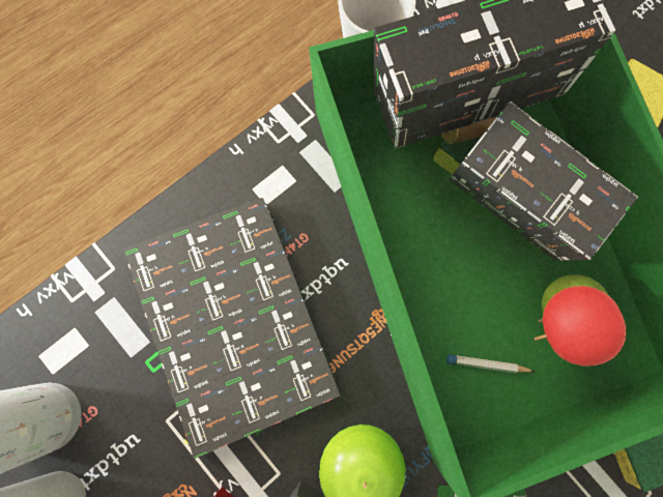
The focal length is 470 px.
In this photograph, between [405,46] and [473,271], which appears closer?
[405,46]

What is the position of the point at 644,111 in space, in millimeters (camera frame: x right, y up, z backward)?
(267, 117, -377)

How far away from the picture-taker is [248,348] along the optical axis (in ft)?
1.47

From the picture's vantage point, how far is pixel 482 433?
44.7cm

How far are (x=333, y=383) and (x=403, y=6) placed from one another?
1.189 ft

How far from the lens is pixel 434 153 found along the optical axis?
19.56 inches

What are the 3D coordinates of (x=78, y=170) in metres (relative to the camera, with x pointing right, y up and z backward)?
(-0.691, 0.214, -1.345)

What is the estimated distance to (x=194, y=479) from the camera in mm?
449

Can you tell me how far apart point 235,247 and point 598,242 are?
1.059 ft

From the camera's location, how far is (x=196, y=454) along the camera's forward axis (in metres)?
0.43

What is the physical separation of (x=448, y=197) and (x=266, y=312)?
221 mm

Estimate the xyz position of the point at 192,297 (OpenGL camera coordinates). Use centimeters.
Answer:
(-13.1, -4.7, -45.6)

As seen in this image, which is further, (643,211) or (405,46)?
(643,211)

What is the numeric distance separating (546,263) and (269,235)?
0.29 meters

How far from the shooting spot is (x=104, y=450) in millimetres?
456

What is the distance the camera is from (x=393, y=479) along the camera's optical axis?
386 millimetres

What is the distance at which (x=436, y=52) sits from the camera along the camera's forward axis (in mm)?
342

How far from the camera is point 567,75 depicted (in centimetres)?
38.4

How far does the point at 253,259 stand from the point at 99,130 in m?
1.12

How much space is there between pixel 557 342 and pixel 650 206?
161 millimetres
